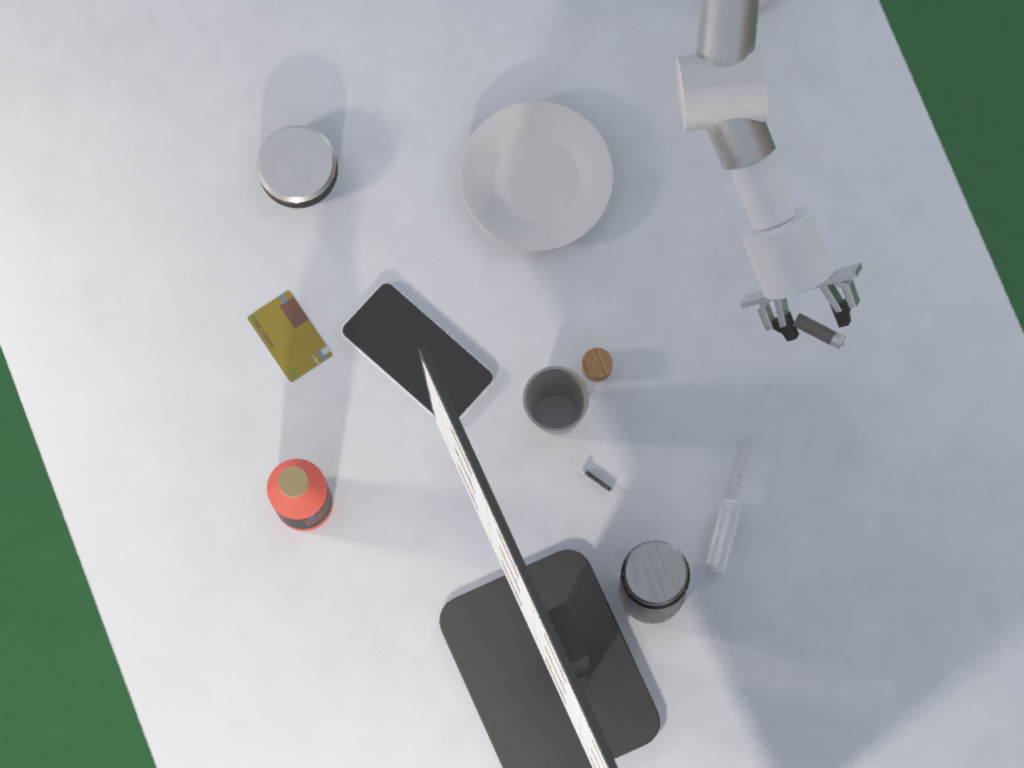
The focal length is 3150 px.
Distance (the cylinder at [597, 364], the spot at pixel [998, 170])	111 cm
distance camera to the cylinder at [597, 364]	330 cm
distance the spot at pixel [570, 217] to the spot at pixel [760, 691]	54 cm
